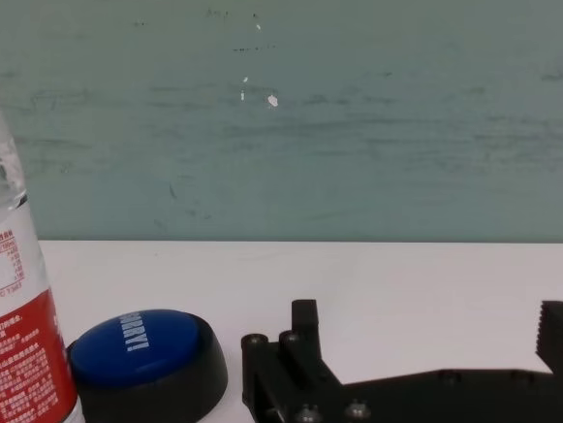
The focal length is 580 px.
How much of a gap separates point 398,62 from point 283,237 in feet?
0.587

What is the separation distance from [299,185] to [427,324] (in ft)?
0.617

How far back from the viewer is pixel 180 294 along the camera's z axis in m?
0.439

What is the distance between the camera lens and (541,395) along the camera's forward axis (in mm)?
115

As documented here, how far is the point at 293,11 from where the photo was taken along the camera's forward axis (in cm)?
46.0

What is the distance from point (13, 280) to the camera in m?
0.214

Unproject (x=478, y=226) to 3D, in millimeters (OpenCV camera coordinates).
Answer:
(160, 12, 478)

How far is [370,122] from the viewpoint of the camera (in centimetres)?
47.2

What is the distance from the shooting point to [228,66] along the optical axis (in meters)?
0.489

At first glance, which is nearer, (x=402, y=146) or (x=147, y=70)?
(x=402, y=146)

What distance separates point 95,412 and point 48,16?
377mm

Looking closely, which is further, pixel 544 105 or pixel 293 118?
pixel 293 118

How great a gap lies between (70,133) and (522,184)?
1.306 ft

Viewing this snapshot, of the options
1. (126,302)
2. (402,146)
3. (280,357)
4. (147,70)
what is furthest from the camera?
(147,70)

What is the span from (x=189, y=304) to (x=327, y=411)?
322 mm

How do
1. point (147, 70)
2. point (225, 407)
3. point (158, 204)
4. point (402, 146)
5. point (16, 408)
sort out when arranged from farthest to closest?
point (158, 204)
point (147, 70)
point (402, 146)
point (225, 407)
point (16, 408)

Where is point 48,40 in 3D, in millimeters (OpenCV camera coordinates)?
(-204, -150, 526)

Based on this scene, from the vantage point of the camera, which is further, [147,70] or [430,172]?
[147,70]

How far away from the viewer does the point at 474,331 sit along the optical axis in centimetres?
34.8

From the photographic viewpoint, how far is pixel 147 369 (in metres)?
0.276

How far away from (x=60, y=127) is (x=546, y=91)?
41.6 cm

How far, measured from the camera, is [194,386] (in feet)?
0.940

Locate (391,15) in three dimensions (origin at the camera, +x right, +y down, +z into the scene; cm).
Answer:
(8.2, -14.6, 44.2)
